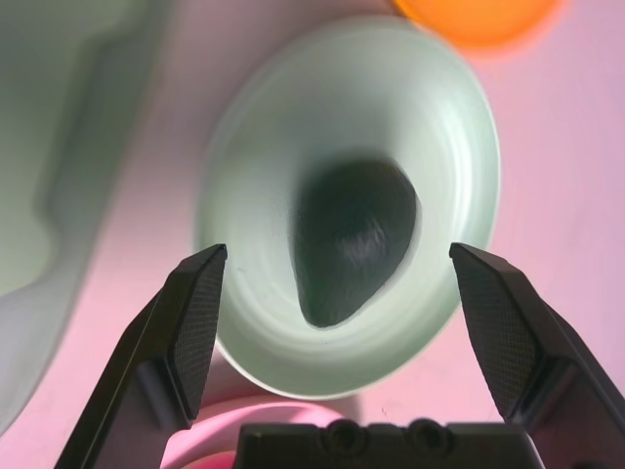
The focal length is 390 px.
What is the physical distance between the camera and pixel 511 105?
0.238 m

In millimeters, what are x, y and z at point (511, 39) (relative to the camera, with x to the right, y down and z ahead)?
(116, -111, 217)

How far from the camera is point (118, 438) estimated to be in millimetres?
67

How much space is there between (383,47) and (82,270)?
16.4 centimetres

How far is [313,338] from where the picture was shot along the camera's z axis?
21.2cm

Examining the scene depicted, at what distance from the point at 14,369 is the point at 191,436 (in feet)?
0.275

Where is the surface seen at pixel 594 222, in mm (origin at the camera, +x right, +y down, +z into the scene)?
(246, -10, 327)

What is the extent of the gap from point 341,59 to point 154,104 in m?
0.085

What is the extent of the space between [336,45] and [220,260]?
11.6cm

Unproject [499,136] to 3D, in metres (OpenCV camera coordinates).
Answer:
(0.121, -0.062, 0.241)

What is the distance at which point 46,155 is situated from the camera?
13.4 cm

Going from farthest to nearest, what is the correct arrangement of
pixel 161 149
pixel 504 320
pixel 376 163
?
pixel 376 163 > pixel 161 149 > pixel 504 320

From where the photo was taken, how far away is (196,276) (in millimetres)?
100

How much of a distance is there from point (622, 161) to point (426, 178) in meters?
0.222

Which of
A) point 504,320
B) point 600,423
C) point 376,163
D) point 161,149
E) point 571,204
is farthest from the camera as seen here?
point 571,204

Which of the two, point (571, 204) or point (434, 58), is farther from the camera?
point (571, 204)

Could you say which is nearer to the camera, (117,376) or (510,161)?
(117,376)

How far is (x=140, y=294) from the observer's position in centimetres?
16.4

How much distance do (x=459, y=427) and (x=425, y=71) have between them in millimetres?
177

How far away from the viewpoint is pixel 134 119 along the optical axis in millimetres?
144

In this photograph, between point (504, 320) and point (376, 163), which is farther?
point (376, 163)

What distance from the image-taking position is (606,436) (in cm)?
6.7

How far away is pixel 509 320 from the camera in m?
0.090
